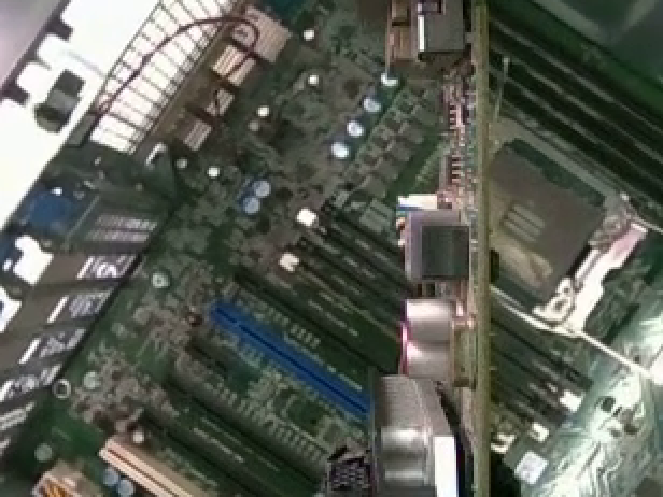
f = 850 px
Estimate the camera's range to the graphics card at (448, 332).
[A] 0.033 m
[B] 0.141 m
[C] 0.068 m
[D] 0.293 m
B
i need the depth for the green motherboard at (272, 270)
[A] 0.929 m
[B] 0.617 m
[C] 0.410 m
C
Is it the spot at (455, 22) or the spot at (586, 218) that's closer to the camera?
[A] the spot at (586, 218)
[B] the spot at (455, 22)
B
